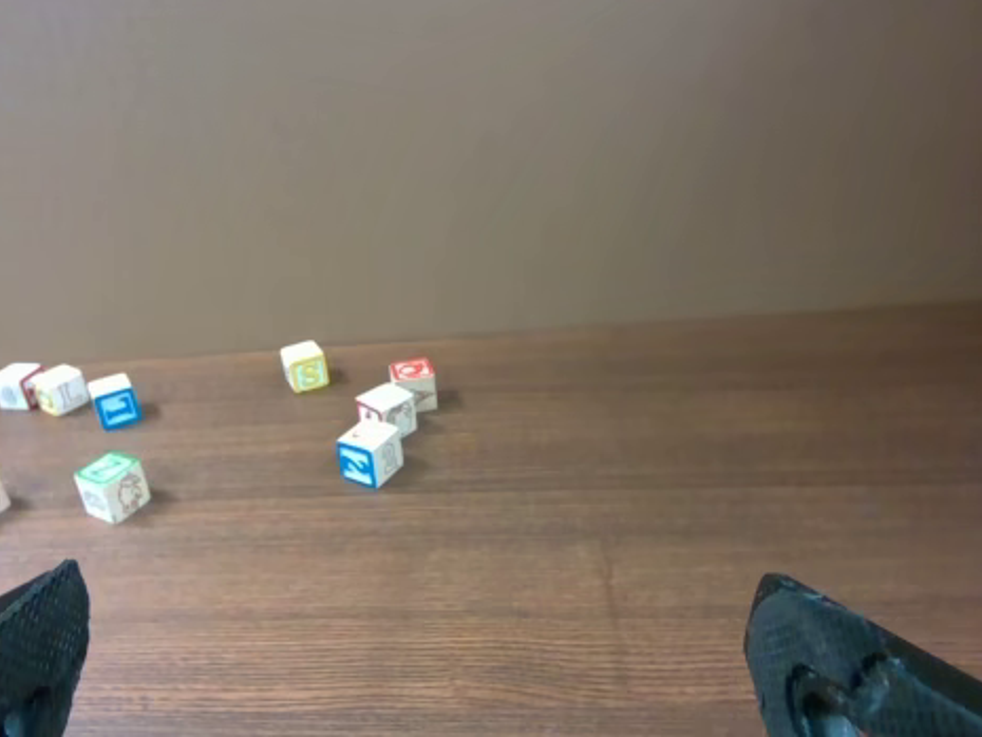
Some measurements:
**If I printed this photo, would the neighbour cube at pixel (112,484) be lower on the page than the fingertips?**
no

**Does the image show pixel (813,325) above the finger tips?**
yes

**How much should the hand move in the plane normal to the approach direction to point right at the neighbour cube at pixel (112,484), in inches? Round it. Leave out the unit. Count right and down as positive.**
-7, 7

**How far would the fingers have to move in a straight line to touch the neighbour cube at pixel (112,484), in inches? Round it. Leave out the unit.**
15

